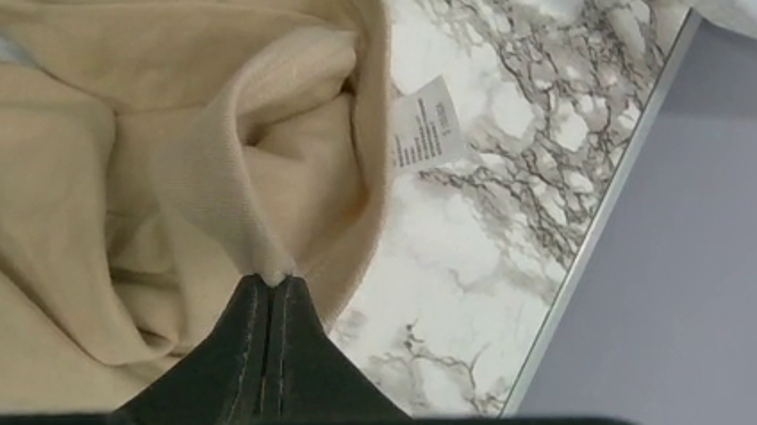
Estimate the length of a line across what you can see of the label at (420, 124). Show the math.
Real span ≈ 3.8 cm
Opposite edges: (411, 95), (434, 167)
Apparent span = √((434 − 411)² + (167 − 95)²) = 76 px
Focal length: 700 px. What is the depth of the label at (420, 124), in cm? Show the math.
Depth = focal length × real span / apparent span = 700 × 3.8 / 76 = 35.0 cm
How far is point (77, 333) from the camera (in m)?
0.224
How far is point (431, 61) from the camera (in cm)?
35.7
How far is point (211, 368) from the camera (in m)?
0.096
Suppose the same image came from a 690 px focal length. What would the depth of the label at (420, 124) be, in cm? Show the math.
Depth = focal length × real span / apparent span = 690 × 3.8 / 76 = 34.5 cm
